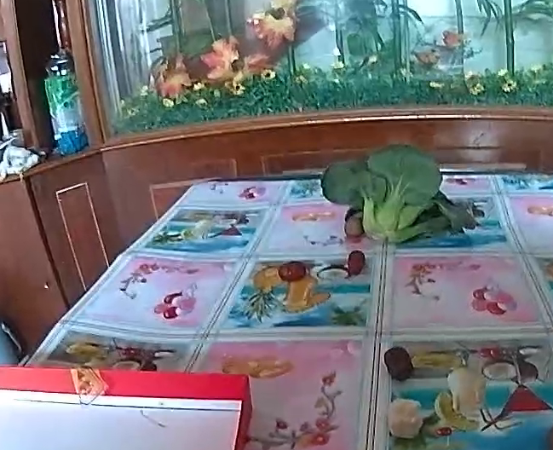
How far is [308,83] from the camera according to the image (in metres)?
1.436

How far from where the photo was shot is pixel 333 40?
1393mm

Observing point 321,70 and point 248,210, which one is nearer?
point 248,210

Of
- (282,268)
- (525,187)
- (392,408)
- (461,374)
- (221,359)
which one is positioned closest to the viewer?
(392,408)

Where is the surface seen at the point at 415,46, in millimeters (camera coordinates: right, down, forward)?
(363, -505, 1360)

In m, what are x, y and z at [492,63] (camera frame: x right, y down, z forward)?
(0.577, -0.472, 1.332)

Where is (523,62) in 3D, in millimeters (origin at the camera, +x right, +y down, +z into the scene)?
(667, -484, 1314)

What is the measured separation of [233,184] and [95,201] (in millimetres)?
909

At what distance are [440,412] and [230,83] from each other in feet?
4.188

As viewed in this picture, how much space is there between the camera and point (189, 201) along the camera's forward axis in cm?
74.7

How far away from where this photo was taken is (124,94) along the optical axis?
1.533 m

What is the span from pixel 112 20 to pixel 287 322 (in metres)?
1.352

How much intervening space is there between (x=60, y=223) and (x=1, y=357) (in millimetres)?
480

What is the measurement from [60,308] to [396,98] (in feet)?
3.942

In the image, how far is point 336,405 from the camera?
1.083 ft

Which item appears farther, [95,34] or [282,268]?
[95,34]

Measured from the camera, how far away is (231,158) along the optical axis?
146.5 cm

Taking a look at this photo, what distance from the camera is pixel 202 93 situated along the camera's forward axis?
147.3 centimetres

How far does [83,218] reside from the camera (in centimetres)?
155.2

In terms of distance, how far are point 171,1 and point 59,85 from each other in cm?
40.0

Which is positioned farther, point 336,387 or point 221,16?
point 221,16

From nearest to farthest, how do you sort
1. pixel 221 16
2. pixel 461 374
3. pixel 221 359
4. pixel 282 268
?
pixel 461 374
pixel 221 359
pixel 282 268
pixel 221 16

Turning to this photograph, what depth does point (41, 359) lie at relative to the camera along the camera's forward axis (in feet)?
1.354
